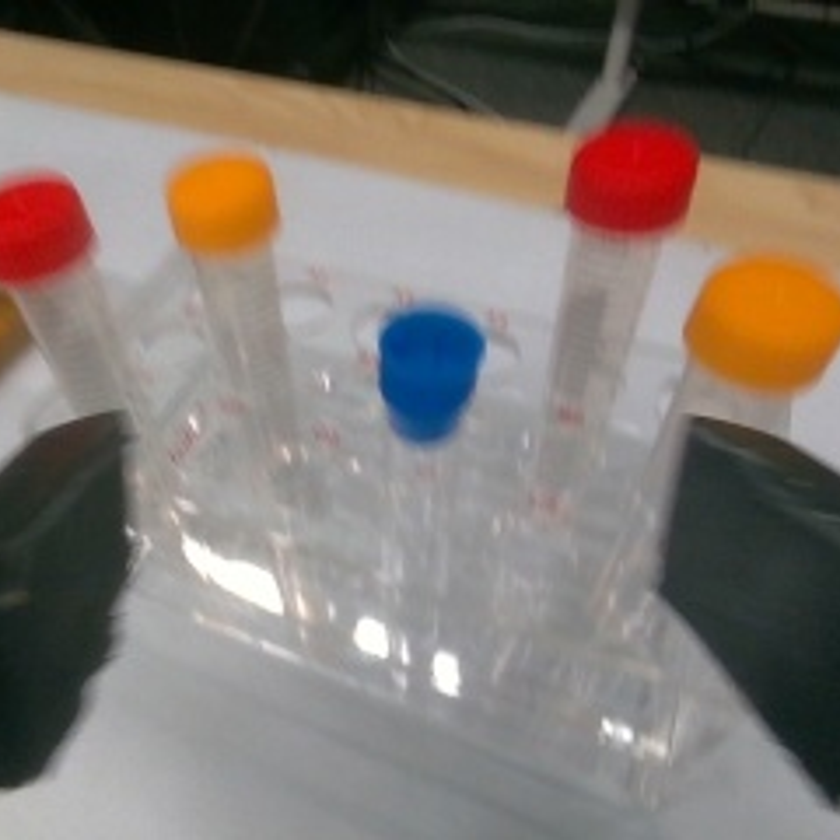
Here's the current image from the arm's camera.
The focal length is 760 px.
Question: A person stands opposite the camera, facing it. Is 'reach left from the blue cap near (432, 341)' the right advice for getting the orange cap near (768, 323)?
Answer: yes

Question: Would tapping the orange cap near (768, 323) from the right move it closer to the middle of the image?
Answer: yes

